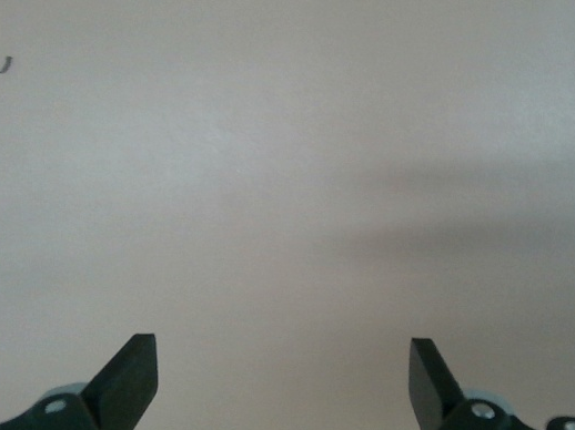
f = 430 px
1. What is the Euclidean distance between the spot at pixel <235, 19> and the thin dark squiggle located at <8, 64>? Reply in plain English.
About 31.2 cm.
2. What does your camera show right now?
A mostly bare, pale surface with two dark gripper fingers at the bottom and a small dark curved thing at the left edge.
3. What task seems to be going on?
None that's clear; the open gripper holds nothing.
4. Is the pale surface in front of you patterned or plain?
It is plain, with soft shiny patches and faint shadows.
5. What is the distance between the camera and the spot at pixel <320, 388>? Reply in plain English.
60.8 cm from the camera.
